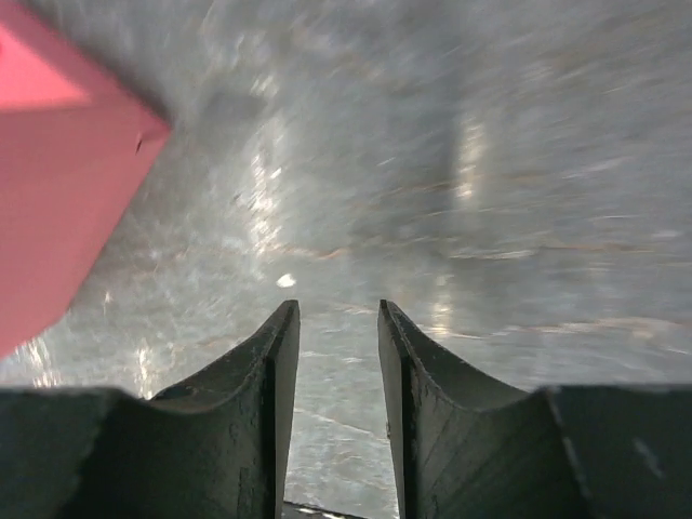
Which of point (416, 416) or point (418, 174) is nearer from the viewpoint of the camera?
point (416, 416)

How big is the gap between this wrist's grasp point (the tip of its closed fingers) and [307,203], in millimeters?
55

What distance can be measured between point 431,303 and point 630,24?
0.406 ft

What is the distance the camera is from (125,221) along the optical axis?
0.651 ft

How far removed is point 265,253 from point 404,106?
0.087 metres

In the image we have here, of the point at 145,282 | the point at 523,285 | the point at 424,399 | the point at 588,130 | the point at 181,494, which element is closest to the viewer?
the point at 181,494

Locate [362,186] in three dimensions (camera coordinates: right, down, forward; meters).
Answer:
(0.008, -0.030, 0.175)

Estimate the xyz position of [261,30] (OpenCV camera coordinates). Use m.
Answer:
(-0.031, -0.086, 0.158)

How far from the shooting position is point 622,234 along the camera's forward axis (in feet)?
0.543

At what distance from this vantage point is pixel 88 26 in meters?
0.167

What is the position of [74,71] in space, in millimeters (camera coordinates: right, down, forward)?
(-105, -73, 163)

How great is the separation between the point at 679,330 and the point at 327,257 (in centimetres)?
15.3

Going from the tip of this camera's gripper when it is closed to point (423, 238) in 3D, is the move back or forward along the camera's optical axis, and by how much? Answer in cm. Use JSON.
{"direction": "forward", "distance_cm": 3.0}

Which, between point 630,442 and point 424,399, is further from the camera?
point 424,399

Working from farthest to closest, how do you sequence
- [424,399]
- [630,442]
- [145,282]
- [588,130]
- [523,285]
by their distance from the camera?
[145,282] → [523,285] → [588,130] → [424,399] → [630,442]

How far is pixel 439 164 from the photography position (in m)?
0.166

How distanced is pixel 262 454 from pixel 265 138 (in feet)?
0.410

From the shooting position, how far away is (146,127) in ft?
0.535

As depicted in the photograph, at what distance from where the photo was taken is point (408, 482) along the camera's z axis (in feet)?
0.329

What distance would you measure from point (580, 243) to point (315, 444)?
16.9 centimetres

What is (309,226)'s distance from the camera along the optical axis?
185mm

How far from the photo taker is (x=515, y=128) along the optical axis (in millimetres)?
157

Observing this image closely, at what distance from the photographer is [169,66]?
0.168 meters

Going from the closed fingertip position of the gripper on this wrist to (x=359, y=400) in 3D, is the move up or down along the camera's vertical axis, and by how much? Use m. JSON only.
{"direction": "down", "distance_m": 0.054}

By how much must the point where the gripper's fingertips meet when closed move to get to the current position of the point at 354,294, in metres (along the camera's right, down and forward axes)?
(0.007, -0.002, 0.045)

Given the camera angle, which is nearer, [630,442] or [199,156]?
[630,442]

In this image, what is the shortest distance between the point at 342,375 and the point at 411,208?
93 millimetres
